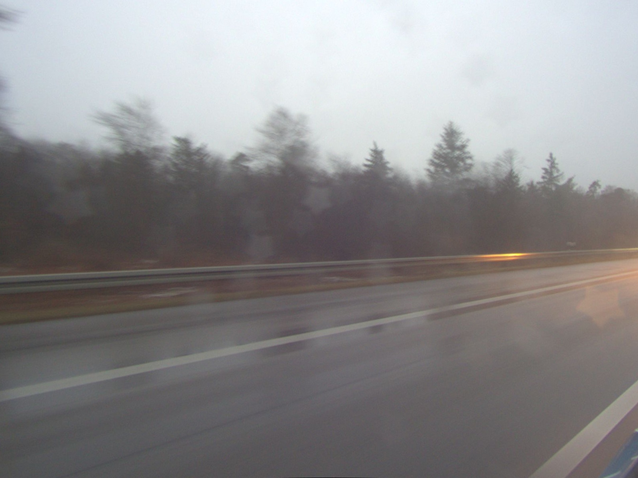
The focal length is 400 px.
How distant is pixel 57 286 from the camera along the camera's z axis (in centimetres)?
765

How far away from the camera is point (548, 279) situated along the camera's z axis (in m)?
13.8

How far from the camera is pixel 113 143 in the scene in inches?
1870

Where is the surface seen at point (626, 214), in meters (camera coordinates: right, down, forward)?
(54.39, -4.08, 68.36)

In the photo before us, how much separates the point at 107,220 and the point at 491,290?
34657 mm

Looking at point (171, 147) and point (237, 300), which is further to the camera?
point (171, 147)

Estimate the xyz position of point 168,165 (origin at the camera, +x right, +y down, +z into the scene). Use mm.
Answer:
(-20393, -9669, 54256)

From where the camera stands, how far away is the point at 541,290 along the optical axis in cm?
1101

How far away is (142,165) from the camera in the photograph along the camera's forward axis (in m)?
52.9

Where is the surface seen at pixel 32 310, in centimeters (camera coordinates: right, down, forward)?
(-577, 139, 819)

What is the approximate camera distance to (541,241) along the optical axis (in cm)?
4790

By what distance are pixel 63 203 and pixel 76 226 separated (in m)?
2.81

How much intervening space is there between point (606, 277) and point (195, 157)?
69.4m

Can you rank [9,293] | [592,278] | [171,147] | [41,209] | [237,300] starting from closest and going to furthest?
[9,293]
[237,300]
[592,278]
[41,209]
[171,147]

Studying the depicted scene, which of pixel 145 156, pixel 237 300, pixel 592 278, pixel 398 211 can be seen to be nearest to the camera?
pixel 237 300

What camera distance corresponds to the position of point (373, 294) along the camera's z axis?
34.0ft

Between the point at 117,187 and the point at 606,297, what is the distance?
127 feet

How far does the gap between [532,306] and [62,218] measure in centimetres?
4994

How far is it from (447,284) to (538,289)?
2.53m

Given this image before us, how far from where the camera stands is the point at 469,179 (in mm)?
42642

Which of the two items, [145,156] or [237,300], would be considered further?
[145,156]

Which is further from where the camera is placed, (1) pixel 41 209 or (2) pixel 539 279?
(1) pixel 41 209

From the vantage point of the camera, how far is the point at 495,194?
148 feet
